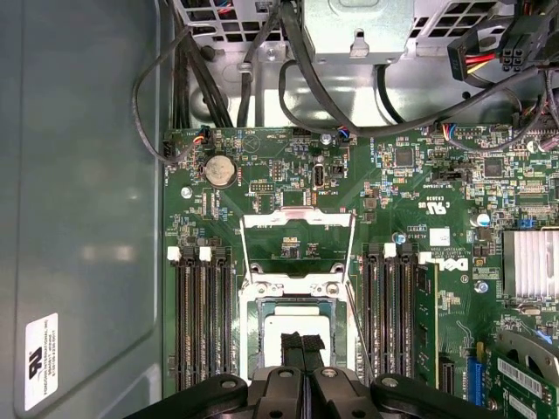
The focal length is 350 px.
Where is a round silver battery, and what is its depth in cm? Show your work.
Pixel: (219, 170)
Edges: (204, 171), (236, 171)
Size in the image = 236 − 204 = 32 px
True size ≈ 2.1 cm
Depth = focal length × true size / size in the image = 350 × 2.1 / 32 = 23.0 cm
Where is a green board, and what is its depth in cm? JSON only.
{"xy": [288, 175], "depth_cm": 23.2}
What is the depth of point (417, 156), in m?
0.229
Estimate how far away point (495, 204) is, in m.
0.225
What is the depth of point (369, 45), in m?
0.151
